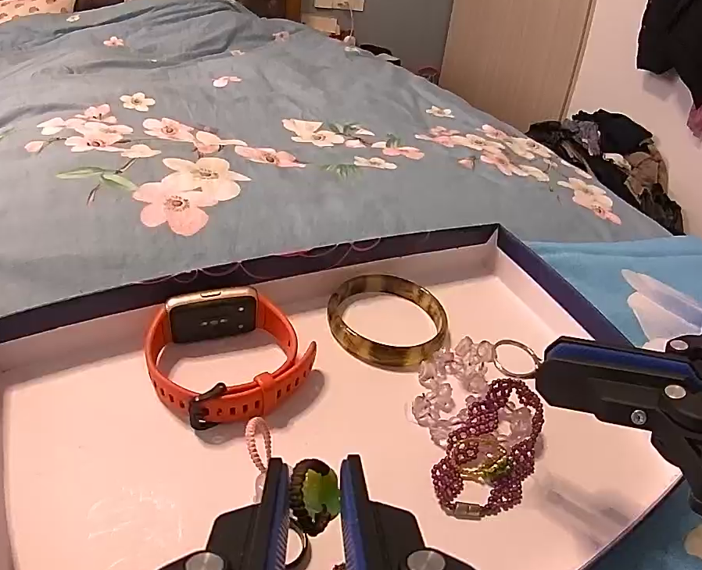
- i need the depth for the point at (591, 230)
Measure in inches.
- 24.1 inches
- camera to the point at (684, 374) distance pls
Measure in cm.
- 12.3 centimeters
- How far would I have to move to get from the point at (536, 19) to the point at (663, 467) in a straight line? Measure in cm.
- 218.9 centimeters
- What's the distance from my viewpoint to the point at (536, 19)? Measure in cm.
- 182.0 centimeters
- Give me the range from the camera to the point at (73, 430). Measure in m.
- 0.167 meters
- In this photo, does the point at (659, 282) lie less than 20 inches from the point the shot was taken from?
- yes
